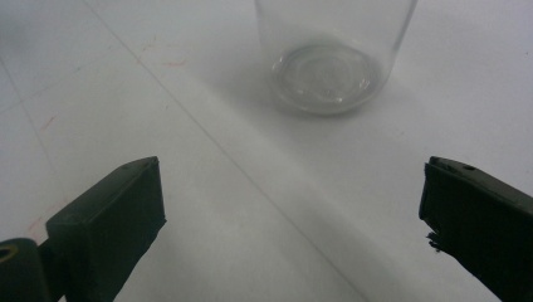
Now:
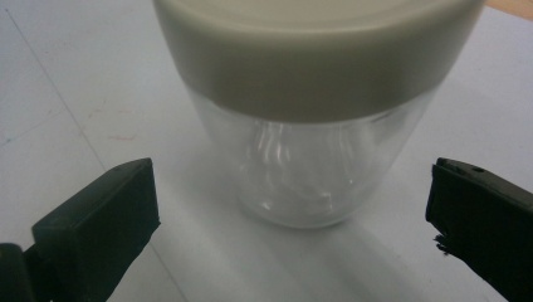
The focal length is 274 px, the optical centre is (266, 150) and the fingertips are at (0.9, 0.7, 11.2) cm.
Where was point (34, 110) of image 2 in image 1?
[96, 46]
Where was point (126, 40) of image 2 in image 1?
out of view
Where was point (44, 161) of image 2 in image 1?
[111, 82]
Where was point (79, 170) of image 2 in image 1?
[142, 87]
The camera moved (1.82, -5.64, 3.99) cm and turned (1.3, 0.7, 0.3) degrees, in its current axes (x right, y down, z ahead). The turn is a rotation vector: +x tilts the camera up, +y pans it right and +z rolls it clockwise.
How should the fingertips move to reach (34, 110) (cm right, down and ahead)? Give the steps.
In image 1: (96, 46)
Lens distortion: small
With the camera's turn undone = (96, 46) rotated by (-1.3, -0.7, -0.3) degrees = (92, 53)
Disparity in x = 92 - 34 = 58 px
Pixels from centre = 92 - 266 = -174 px
Depth = (focal length * move right - pixels from centre * move ahead) / disparity = (274 * 1.82 - (-174) * 3.99) / 58 = (498.68 - (-694.26)) / 58 = 1192.94 / 58 = 20.6 cm
Right of the camera ~ -17.6 cm
Down from the camera ~ -3.1 cm
From the fingertips = (right, down, depth) - fingertips = (-17.6, -3.1, 20.6) - (0.9, 0.7, 11.2) = (-18.5, -3.8, 9.4) cm
If I closed now, would that point be between the fingertips? no
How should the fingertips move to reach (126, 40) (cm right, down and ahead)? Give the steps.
In image 1: out of view, so can't triangulate
Depth by eye ~ 24.0 cm
Right of the camera = (x - centre x) * depth / focal length = (126 - 266) * 24.0 / 274 = -12.3 cm
Down from the camera = (y - centre y) * depth / focal length = (40 - 150) * 24.0 / 274 = -9.6 cm
From the fingertips = (right, down, depth) - fingertips = (-12.3, -9.6, 24.0) - (0.9, 0.7, 11.2) = (-13.2, -10.3, 12.8) cm
If I closed now, would that point be between the fingertips? no
